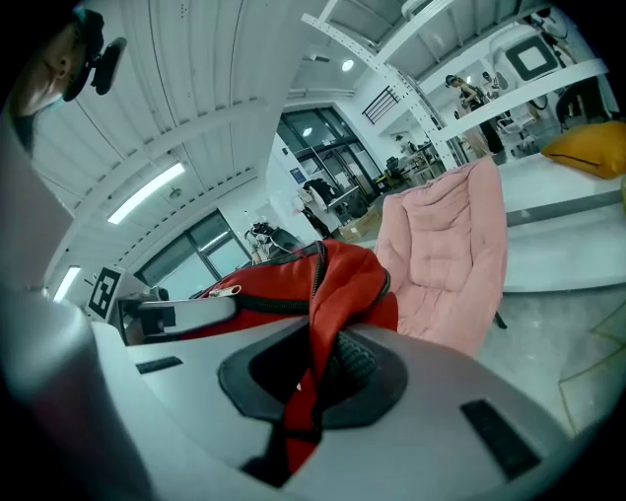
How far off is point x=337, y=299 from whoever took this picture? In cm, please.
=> 9.5 centimeters
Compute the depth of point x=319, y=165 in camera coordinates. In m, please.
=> 4.124 meters
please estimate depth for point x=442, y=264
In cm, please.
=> 55.9 centimeters
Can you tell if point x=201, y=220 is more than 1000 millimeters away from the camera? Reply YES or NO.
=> YES
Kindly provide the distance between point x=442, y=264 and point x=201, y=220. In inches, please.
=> 161.1 inches
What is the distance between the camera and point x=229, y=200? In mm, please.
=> 2892 millimeters
